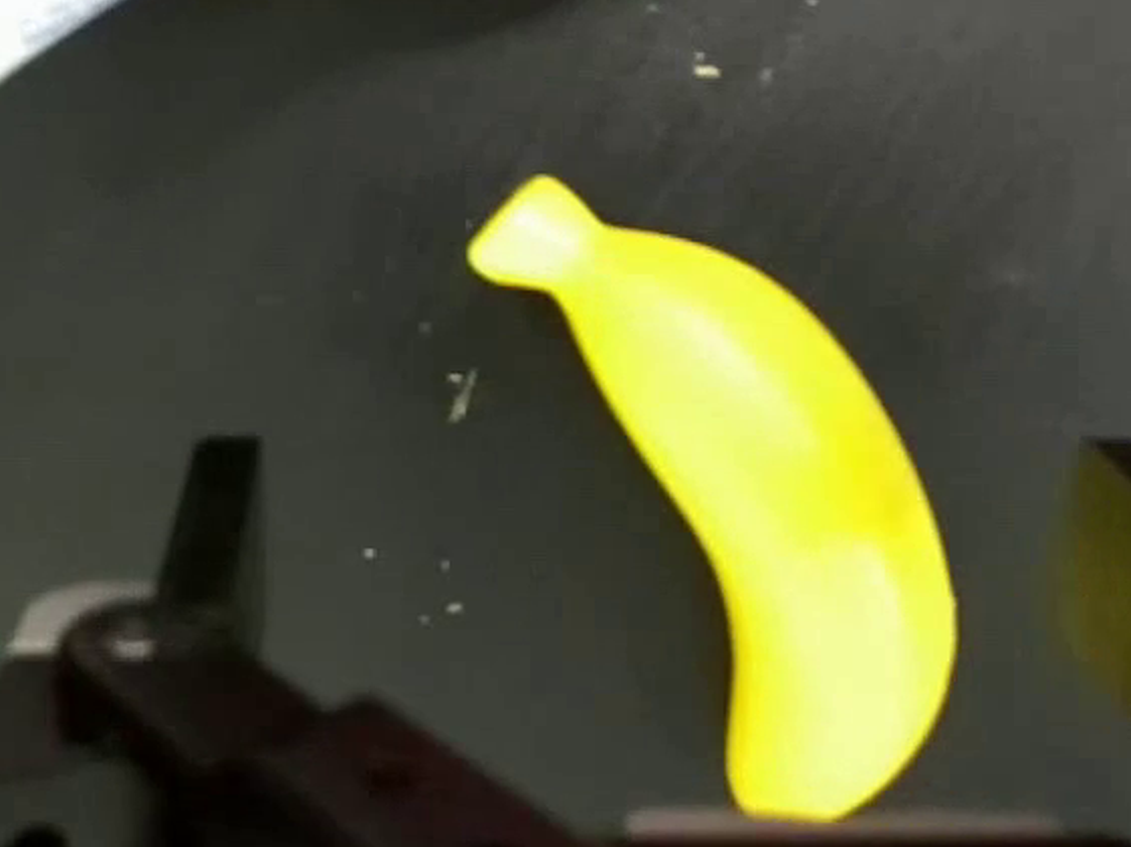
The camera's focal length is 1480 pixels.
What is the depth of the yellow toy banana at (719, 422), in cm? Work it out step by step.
Actual size: about 8.5 cm
Edges: (624, 227), (895, 778)
Size in pixels = sqrt((895 - 624)^2 + (778 - 227)^2) = 614 px
Depth = focal length * actual size / size in pixels = 1480 * 8.5 / 614 = 20.5 cm
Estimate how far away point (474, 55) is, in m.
0.203
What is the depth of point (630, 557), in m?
0.220
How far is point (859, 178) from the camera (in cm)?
20.0
